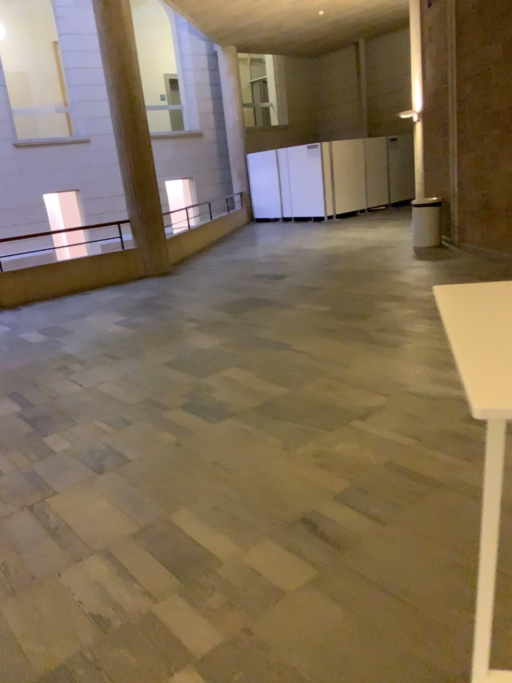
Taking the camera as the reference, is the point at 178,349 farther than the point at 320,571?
Yes

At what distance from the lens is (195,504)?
2.62 meters

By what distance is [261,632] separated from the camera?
73.0 inches

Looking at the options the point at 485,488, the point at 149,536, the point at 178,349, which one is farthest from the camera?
the point at 178,349

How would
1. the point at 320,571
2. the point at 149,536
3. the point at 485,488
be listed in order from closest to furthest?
the point at 485,488, the point at 320,571, the point at 149,536

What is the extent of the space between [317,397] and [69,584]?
196 centimetres

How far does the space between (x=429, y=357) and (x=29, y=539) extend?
2.93 metres

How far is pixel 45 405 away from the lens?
404 cm

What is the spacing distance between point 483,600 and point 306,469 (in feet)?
5.22

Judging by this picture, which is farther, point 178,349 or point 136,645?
point 178,349

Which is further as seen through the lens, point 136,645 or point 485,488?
point 136,645

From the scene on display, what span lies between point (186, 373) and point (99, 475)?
1.47m

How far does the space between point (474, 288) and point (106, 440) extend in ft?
8.99

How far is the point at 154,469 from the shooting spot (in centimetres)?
296

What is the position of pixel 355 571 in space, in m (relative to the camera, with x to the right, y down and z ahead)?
(0.37, 0.87, 2.08)

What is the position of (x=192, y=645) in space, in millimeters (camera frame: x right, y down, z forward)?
(-203, 1009, 1830)

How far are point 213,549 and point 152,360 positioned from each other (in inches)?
105

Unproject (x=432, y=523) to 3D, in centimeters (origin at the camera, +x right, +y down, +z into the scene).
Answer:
(72, 77, 231)

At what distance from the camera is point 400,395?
3.58 m

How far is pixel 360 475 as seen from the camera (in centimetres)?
272

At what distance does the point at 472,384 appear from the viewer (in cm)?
64

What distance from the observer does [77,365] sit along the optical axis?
4848mm

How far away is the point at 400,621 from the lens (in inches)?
71.9
